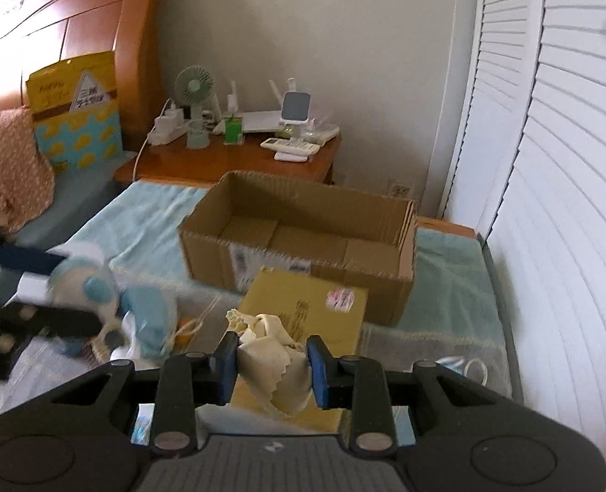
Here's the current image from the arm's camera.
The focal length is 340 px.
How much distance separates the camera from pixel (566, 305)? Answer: Roughly 9.0 inches.
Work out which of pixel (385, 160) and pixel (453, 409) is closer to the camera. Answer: Pixel (453, 409).
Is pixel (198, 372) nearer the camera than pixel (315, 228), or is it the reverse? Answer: Pixel (198, 372).
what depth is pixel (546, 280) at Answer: Roughly 10.8 inches.
